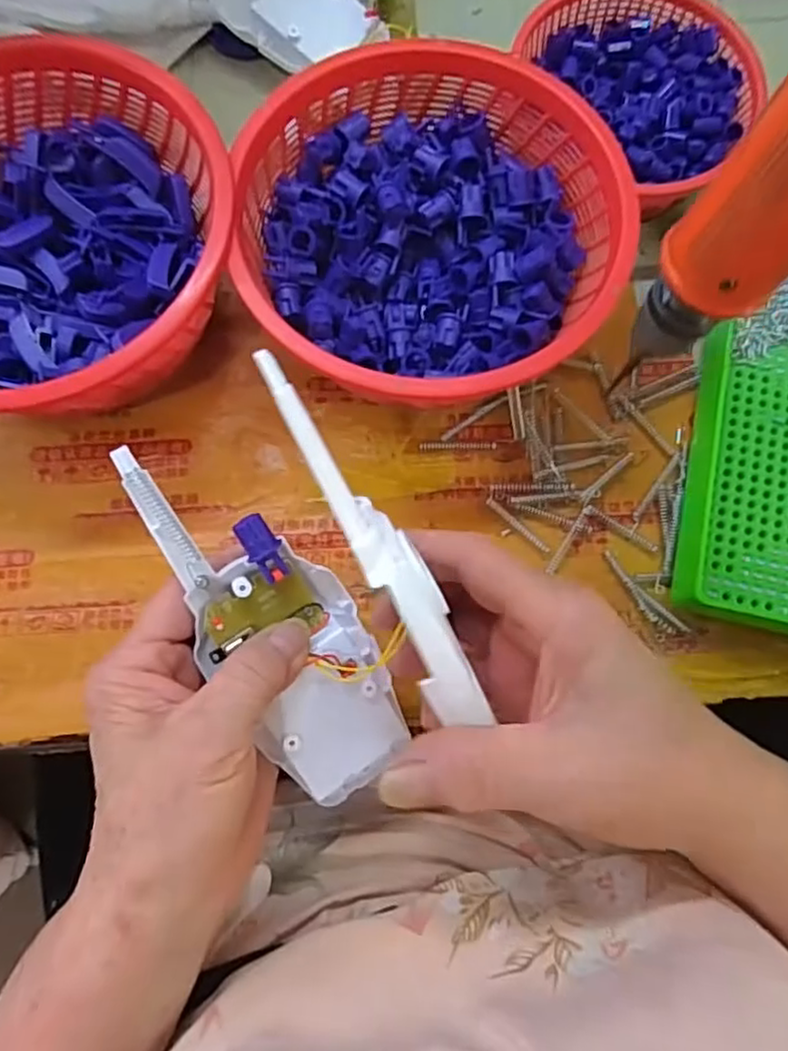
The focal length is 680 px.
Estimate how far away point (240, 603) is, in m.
0.261
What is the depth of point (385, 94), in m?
0.295
